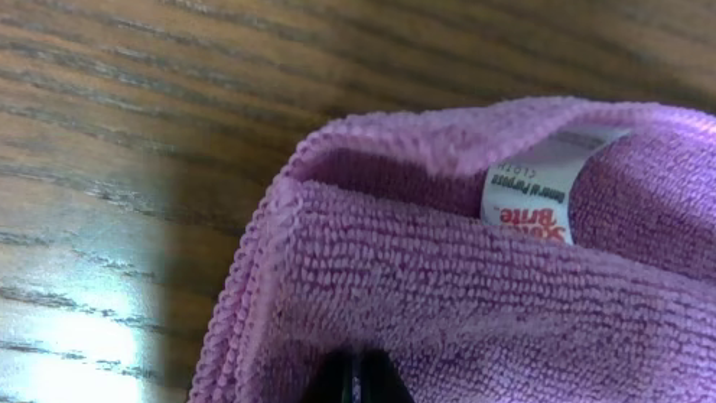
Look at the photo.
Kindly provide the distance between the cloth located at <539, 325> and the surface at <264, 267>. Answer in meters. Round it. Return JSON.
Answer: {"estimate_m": 0.05}
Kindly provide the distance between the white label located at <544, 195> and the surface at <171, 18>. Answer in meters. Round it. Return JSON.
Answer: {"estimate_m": 0.08}
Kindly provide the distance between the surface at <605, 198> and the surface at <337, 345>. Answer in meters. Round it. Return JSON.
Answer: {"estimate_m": 0.06}
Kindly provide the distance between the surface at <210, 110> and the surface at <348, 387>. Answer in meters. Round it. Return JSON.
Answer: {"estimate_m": 0.05}
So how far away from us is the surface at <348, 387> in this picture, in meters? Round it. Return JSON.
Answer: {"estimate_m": 0.08}
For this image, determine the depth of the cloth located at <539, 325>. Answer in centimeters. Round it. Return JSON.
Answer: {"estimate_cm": 9}
